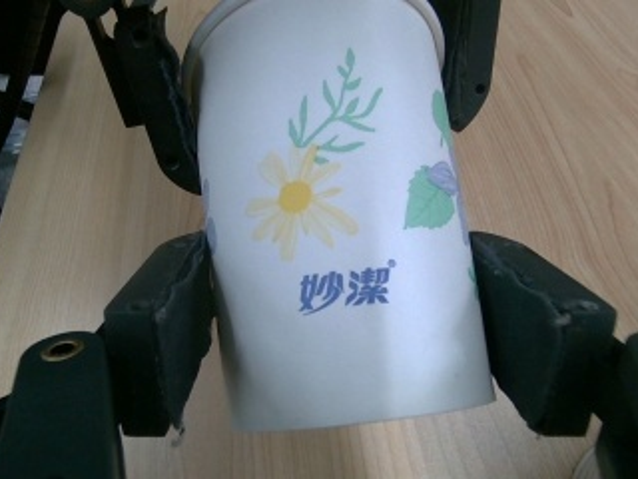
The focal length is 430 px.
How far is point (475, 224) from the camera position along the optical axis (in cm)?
23.3

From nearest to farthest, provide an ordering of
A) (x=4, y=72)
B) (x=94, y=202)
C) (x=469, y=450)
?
(x=469, y=450) < (x=94, y=202) < (x=4, y=72)

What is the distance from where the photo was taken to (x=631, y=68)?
0.292m

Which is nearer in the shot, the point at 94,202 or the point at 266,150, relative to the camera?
the point at 266,150

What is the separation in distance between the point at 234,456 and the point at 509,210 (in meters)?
0.183

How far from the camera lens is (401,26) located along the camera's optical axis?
0.251 ft

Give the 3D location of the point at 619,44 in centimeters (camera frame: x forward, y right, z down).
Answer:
(30.6, 20.7, -13.4)

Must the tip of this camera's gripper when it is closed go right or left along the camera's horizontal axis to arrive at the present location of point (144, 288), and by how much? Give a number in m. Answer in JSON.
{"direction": "left", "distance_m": 0.032}

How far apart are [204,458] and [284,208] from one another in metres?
0.149

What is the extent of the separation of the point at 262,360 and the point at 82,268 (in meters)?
0.197

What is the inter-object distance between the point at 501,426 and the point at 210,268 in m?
0.154

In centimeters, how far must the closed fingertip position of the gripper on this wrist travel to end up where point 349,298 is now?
4.2

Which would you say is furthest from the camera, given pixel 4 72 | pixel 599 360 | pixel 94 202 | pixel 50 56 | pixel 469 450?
pixel 4 72

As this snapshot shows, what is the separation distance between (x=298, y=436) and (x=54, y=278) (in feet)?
0.508

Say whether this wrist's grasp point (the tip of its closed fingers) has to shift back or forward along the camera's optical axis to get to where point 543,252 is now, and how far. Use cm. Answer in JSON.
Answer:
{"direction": "forward", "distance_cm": 11.0}

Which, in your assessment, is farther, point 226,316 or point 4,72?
point 4,72

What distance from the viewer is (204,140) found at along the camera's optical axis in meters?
0.085

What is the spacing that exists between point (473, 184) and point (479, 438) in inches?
5.24

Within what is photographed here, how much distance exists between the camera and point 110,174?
0.265m

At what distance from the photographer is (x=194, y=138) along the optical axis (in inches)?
4.00

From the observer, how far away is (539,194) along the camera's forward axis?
0.242 meters

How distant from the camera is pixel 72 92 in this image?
1.015 ft

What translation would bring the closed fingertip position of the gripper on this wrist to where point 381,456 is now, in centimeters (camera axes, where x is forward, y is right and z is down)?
(6.3, 2.1, 7.9)

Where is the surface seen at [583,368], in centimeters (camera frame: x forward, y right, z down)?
(6.5, 3.9, 1.9)

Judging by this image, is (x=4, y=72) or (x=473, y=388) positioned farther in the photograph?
(x=4, y=72)

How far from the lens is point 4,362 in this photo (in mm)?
204

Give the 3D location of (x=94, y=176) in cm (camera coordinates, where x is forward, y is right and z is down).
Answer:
(26.5, -14.1, -3.9)
